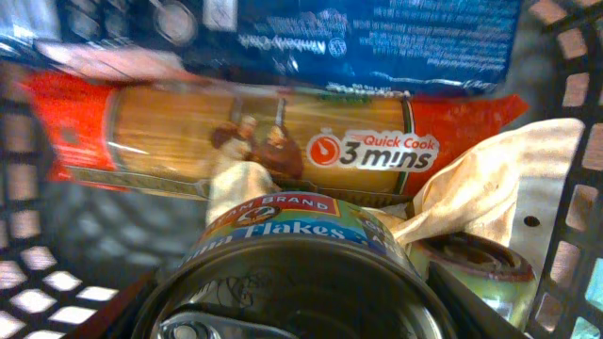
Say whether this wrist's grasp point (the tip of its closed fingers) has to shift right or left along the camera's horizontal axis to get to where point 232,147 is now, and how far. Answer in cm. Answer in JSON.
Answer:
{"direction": "left", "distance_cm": 4.1}

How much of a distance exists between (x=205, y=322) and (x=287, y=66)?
0.404 feet

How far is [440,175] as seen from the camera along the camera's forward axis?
169 mm

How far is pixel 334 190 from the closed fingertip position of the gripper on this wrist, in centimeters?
10.3

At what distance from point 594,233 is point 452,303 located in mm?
169

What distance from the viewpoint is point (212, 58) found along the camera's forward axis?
15.3cm

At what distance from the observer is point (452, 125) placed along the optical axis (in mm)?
180

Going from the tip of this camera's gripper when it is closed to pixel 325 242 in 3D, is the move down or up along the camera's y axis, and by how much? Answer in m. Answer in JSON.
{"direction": "up", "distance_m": 0.020}

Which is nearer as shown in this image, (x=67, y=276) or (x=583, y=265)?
(x=583, y=265)

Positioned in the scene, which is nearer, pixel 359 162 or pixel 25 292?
pixel 359 162

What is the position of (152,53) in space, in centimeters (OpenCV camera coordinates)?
(-7.4, -5.8, 15.3)

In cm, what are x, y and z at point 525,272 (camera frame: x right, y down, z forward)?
(11.8, 5.4, 15.8)

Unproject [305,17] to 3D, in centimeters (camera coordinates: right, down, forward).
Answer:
(0.3, -7.2, 14.4)

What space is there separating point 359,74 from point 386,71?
1.3cm

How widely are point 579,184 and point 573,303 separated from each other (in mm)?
70

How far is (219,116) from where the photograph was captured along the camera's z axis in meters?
0.187

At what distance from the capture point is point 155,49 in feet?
0.497

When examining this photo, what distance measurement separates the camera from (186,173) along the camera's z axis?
7.72 inches

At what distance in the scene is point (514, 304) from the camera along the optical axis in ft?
0.477

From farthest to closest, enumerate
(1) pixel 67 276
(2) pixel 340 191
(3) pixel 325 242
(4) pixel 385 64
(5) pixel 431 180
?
(1) pixel 67 276
(2) pixel 340 191
(5) pixel 431 180
(4) pixel 385 64
(3) pixel 325 242

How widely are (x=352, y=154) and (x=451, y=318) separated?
5.01 inches

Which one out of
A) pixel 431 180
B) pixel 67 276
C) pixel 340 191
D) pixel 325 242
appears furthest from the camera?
pixel 67 276

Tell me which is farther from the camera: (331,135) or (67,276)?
(67,276)

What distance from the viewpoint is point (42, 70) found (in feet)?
0.604

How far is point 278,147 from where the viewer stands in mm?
186

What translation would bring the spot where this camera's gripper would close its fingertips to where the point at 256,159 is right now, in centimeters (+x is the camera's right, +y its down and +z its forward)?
(-2.5, -4.0, 9.2)

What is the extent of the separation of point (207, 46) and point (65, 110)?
108mm
